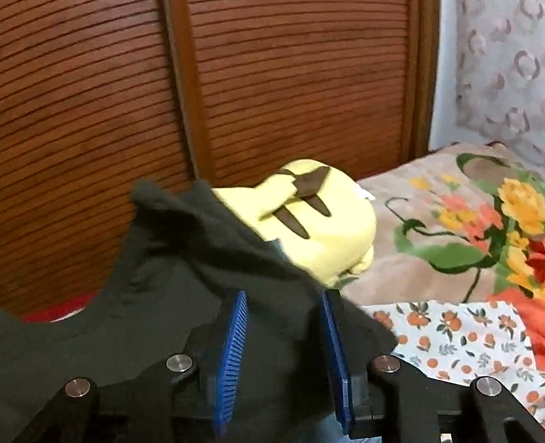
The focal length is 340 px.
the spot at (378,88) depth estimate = 89.8cm
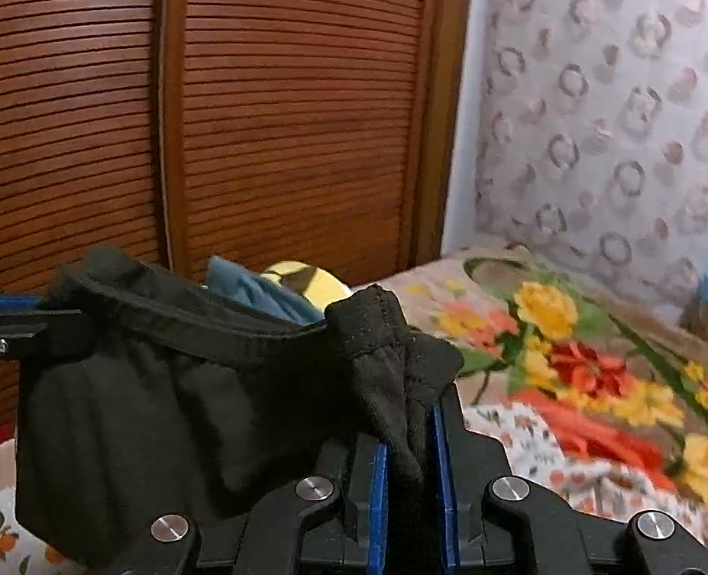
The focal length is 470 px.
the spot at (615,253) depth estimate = 173.8cm
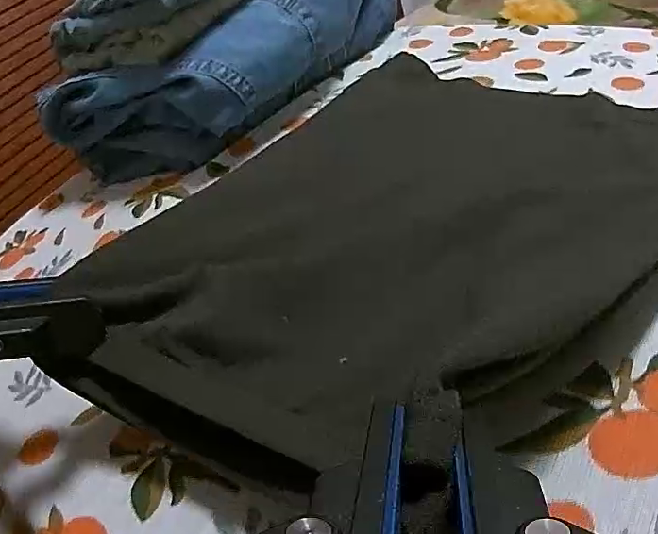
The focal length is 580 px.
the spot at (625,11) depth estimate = 114.2cm
